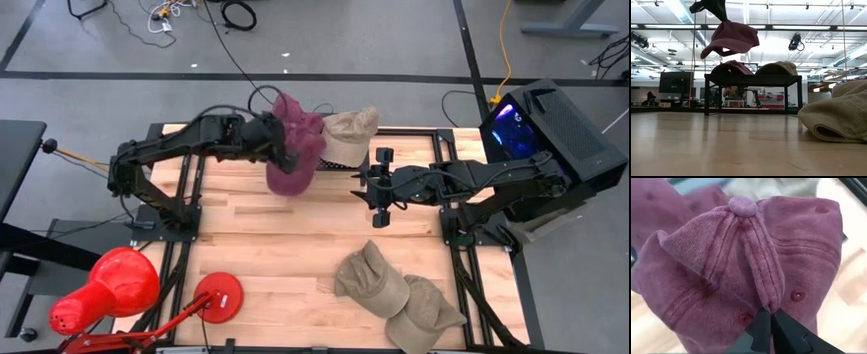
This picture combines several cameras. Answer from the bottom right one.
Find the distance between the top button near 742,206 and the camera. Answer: It's about 10.5 centimeters away.
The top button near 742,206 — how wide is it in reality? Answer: Probably around 1.6 centimeters.
